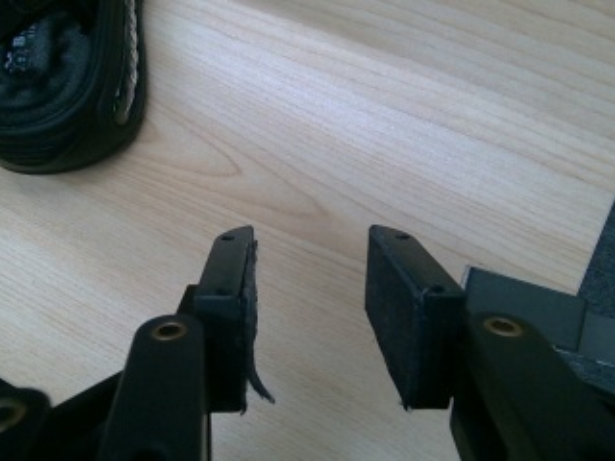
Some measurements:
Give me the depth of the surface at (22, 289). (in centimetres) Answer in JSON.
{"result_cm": 16.7}
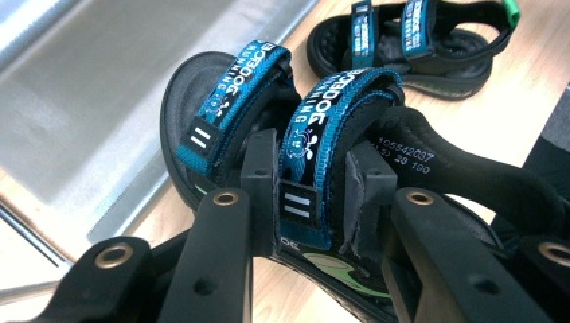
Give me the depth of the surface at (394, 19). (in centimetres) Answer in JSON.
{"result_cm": 29.1}
